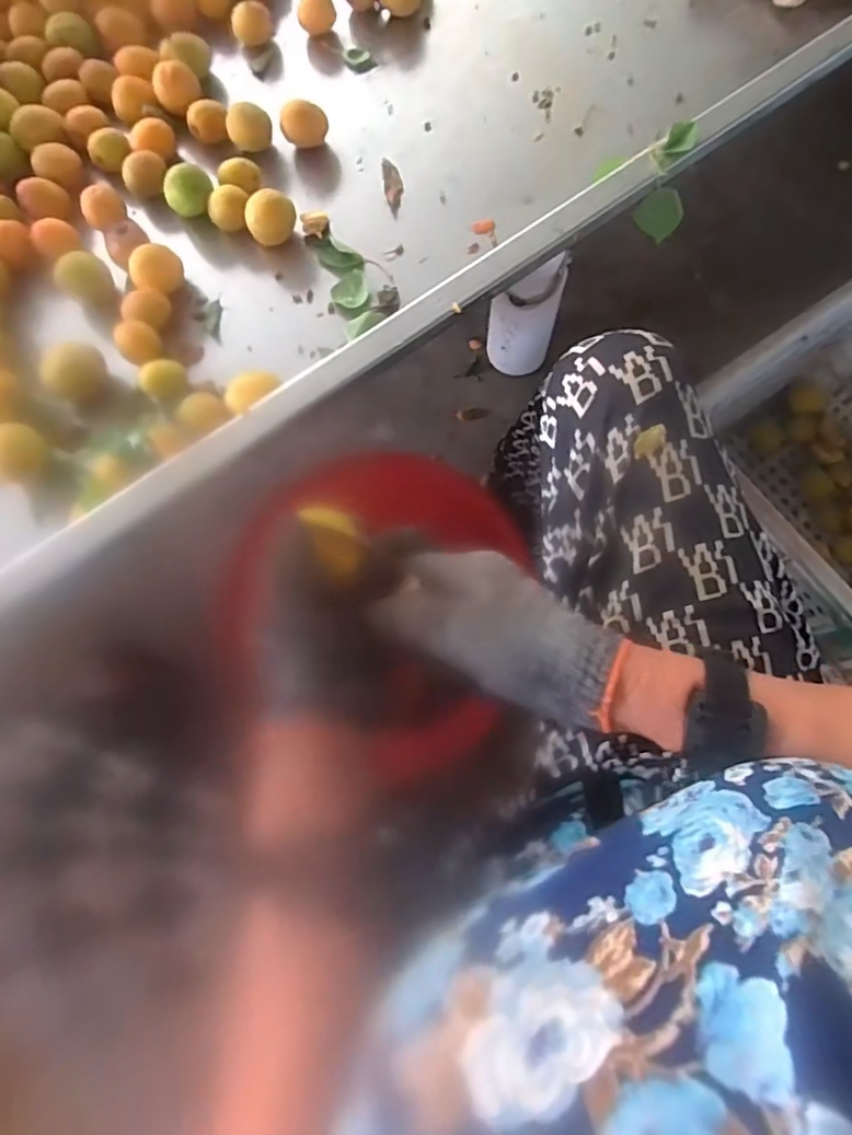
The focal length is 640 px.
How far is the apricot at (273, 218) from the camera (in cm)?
55.2
